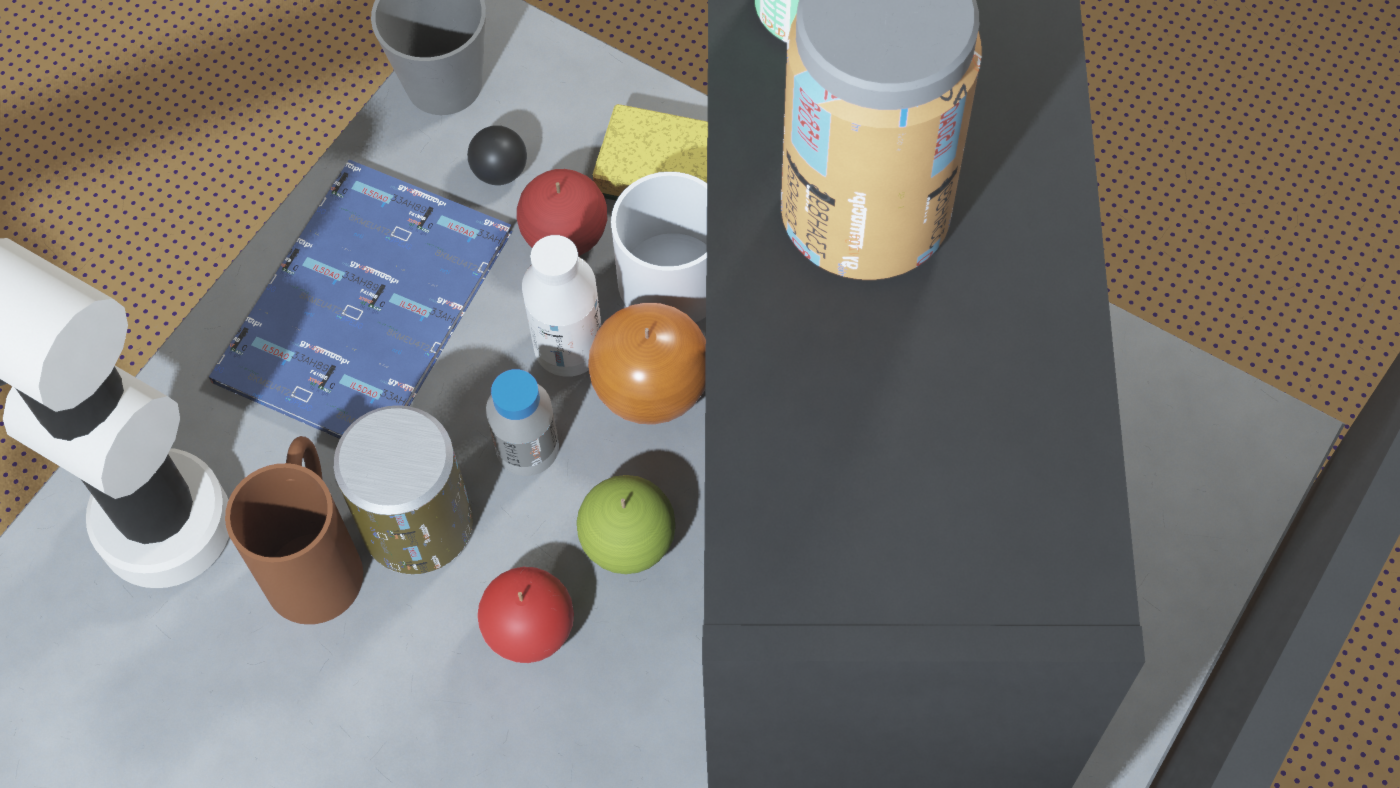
Compute the depth of the mug @ (285, 527) in camera coordinates. Roughly is fine.
=> 4 feet
Camera-to-book @ (361, 302) range? Roughly is fine.
=> 5 feet
Depth reading at the can @ (404, 489)? Roughly is fine.
=> 4 feet
how much further is the point at (204, 279) than the point at (1085, 468) from the cam
Roughly is fine.
=> 5 feet
